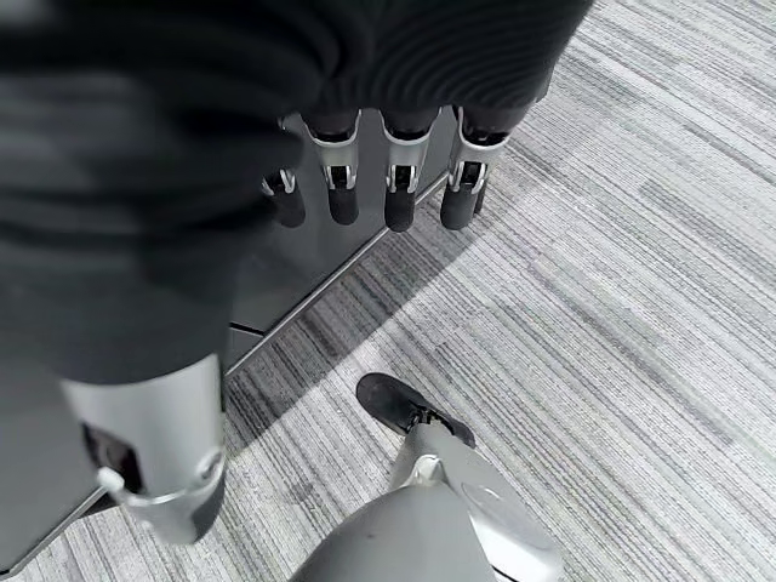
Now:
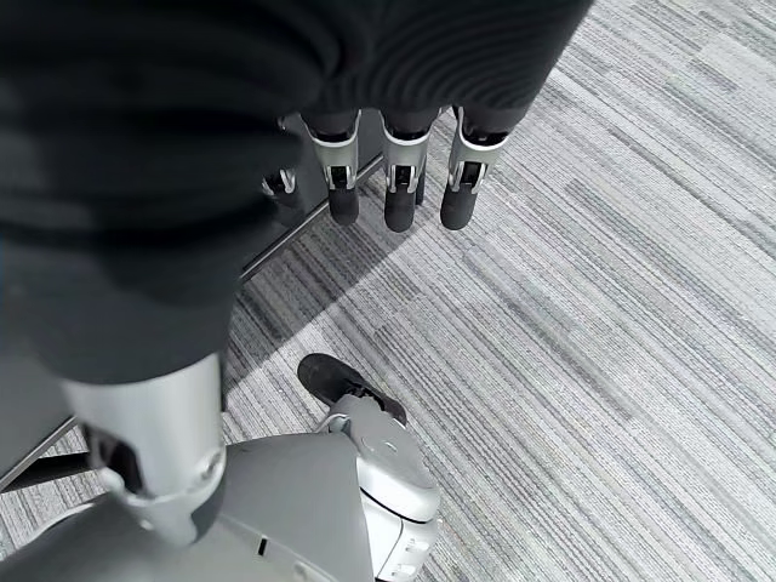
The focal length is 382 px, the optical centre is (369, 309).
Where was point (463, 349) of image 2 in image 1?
[534, 367]
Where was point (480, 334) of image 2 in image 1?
[553, 350]
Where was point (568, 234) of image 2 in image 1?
[646, 239]
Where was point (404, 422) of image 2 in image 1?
[473, 446]
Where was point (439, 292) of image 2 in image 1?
[504, 306]
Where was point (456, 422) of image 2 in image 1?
[531, 447]
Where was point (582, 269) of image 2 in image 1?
[665, 277]
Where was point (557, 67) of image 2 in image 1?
[620, 62]
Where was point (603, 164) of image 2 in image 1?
[680, 162]
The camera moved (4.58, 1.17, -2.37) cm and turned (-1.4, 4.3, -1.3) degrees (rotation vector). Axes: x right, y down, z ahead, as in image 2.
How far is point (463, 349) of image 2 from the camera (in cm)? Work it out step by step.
Same point in image 1: (534, 367)
Lens distortion: small
Without the rotation = (534, 367) rotated by (1.4, -4.3, 1.3) degrees = (499, 359)
Shift in x = 499 - 463 = 36 px
Pixels from centre = 499 - 369 = 130 px
Depth = (focal length * move right - pixels from centre * move ahead) / shift = (382 * 4.58 - 130 * (-2.37)) / 36 = (1749.56 - (-308.1)) / 36 = 2057.66 / 36 = 57.2 cm
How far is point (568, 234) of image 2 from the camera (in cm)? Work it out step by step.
Same point in image 1: (646, 239)
Lens distortion: small
Without the rotation = (646, 239) rotated by (1.4, -4.3, 1.3) degrees = (607, 239)
Shift in x = 607 - 568 = 39 px
Pixels from centre = 607 - 369 = 238 px
Depth = (focal length * move right - pixels from centre * move ahead) / shift = (382 * 4.58 - 238 * (-2.37)) / 39 = (1749.56 - (-564.06)) / 39 = 2313.62 / 39 = 59.3 cm
